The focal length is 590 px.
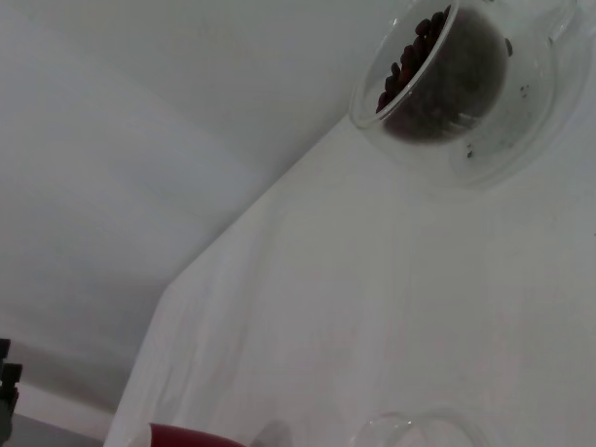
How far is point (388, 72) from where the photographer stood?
0.34m

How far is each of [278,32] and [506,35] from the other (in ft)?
0.93

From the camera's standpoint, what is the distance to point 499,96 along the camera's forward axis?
30.1 centimetres

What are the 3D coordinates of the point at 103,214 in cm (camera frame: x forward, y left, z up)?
(85.1, 27.8, 1.3)

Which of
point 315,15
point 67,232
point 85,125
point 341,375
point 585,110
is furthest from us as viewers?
point 67,232

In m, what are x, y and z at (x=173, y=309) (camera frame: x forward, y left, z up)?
(0.856, 0.179, -0.124)

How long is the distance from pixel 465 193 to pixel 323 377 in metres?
0.15

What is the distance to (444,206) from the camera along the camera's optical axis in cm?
34.5

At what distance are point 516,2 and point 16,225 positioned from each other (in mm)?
810

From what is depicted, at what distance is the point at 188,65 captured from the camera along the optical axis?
23.28 inches

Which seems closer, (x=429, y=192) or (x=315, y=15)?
(x=429, y=192)

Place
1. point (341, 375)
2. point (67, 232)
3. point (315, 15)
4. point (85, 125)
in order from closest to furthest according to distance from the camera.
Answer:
point (341, 375) → point (315, 15) → point (85, 125) → point (67, 232)

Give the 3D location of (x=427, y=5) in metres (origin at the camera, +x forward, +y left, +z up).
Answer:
(0.322, -0.070, 0.118)

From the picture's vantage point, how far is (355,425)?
0.32 metres

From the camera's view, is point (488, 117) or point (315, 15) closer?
point (488, 117)

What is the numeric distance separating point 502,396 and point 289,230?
34.4 centimetres

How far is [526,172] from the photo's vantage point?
0.962 ft

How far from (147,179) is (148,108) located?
0.432 ft

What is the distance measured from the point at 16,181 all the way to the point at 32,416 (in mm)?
954

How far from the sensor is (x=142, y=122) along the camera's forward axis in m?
0.67

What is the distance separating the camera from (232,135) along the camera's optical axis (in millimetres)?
661

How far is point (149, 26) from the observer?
0.56 metres

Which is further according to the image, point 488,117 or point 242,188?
point 242,188
